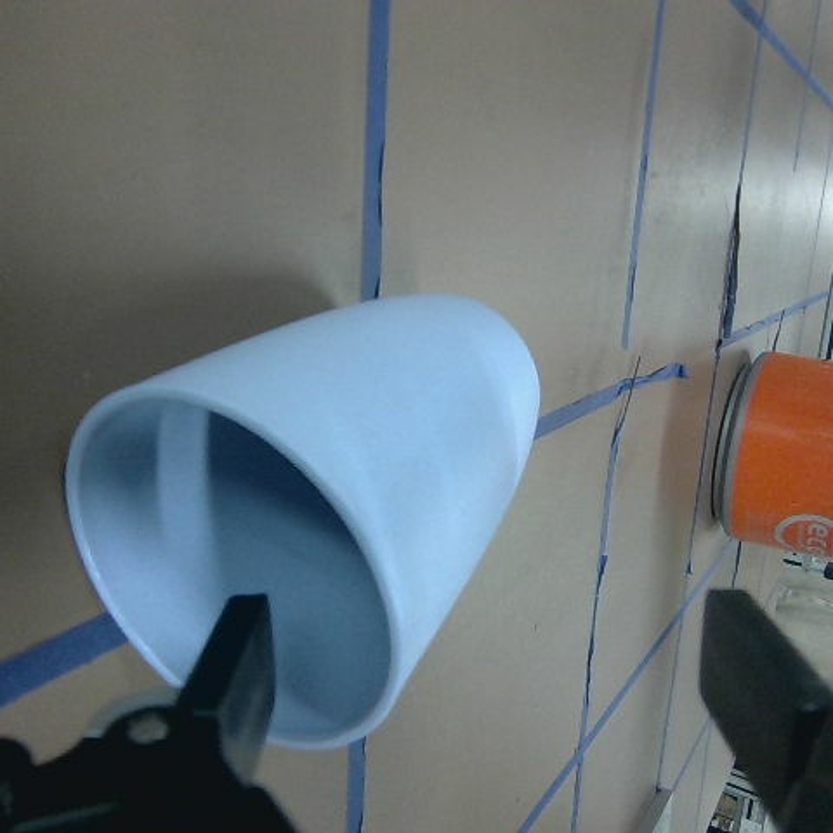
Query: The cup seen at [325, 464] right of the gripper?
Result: no
